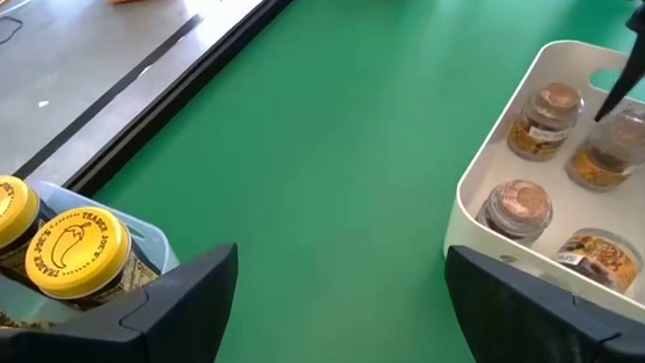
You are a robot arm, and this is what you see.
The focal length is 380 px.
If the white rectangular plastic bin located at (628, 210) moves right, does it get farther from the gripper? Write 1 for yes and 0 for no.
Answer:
1
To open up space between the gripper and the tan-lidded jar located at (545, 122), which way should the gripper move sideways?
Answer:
left
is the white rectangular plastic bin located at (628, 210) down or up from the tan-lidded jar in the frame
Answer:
down
